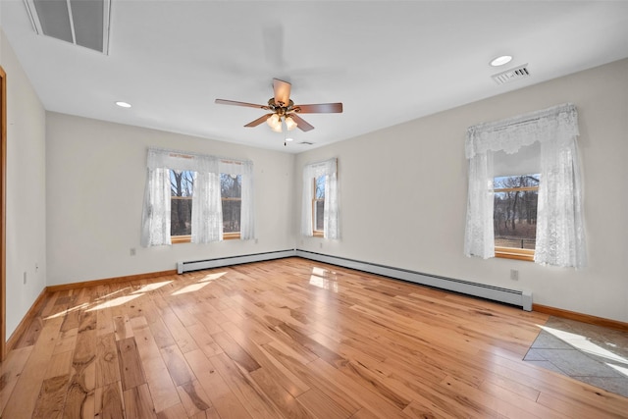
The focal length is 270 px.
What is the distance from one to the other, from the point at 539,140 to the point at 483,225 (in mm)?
1112

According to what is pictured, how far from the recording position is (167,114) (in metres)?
3.94

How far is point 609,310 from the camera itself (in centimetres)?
262

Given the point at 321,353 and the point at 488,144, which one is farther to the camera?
the point at 488,144

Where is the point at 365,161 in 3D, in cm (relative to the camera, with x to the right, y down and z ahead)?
(97, -90, 500)

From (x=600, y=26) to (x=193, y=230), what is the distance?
5650mm

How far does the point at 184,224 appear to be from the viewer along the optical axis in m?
5.05

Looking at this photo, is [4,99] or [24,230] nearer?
[4,99]

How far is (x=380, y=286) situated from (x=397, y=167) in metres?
1.97

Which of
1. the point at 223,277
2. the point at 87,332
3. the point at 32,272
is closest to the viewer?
the point at 87,332

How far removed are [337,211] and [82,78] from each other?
419 centimetres

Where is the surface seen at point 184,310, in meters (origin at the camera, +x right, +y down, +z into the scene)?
(-1.51, 1.18, 3.11)

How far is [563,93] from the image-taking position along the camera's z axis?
288 cm

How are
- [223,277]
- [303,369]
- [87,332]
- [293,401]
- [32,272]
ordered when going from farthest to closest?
[223,277] > [32,272] > [87,332] > [303,369] > [293,401]

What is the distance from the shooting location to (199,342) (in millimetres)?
2352

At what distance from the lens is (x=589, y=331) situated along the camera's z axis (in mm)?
2551

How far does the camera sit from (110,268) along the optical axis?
14.0 ft

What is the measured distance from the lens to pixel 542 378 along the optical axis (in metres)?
1.86

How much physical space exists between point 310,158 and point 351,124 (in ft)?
6.36

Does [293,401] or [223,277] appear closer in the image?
[293,401]

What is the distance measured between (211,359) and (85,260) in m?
3.36

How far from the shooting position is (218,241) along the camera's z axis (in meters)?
5.41

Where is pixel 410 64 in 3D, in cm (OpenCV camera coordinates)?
(96, -144, 263)
